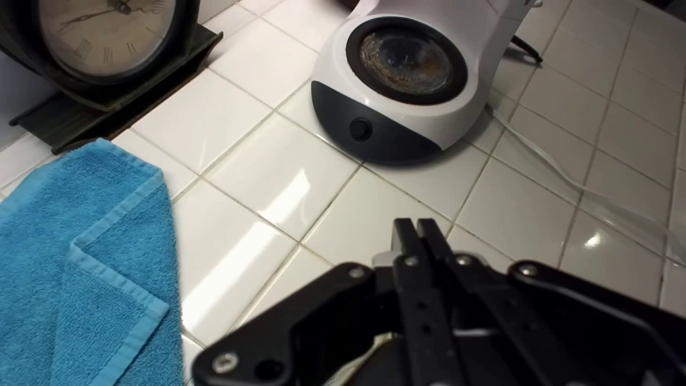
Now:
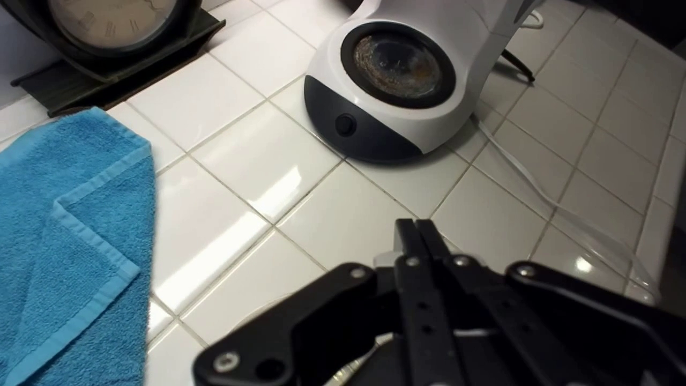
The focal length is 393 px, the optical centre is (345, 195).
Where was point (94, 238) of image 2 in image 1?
[116, 278]
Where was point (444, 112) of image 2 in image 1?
[460, 105]
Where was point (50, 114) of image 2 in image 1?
[55, 152]
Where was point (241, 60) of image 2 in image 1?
[242, 72]
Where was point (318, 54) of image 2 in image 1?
[322, 57]
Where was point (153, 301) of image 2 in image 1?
[184, 336]
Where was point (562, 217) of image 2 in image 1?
[590, 200]
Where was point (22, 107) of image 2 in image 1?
[23, 146]
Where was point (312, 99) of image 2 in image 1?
[322, 106]
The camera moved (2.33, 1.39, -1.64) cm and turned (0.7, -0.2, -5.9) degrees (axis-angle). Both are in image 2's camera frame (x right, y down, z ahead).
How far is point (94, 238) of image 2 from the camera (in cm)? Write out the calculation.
Same point in image 1: (116, 278)
Lens distortion: small
With the camera's turn undone = (116, 278) rotated by (-0.7, 0.2, 5.9) degrees = (110, 259)
Parallax in y = 259 - 238 = 21 px
Pixels from centre = 259 - 195 = 64 px
Depth = (focal length * move down - pixels from centre * move ahead) / parallax = (393 * 1.39 - 64 * (-1.64)) / 21 = (546.27 - (-104.96)) / 21 = 651.23 / 21 = 31.0 cm
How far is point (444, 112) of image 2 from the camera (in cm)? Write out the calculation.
Same point in image 1: (460, 105)
Lens distortion: small
With the camera's turn undone = (460, 105) rotated by (-0.7, 0.2, 5.9) degrees = (470, 122)
Parallax in x = 470 - 444 = 26 px
Pixels from centre = 470 - 345 = 125 px
Depth = (focal length * move right - pixels from centre * move ahead) / parallax = (393 * 2.33 - 125 * (-1.64)) / 26 = (915.69 - (-205)) / 26 = 1120.69 / 26 = 43.1 cm
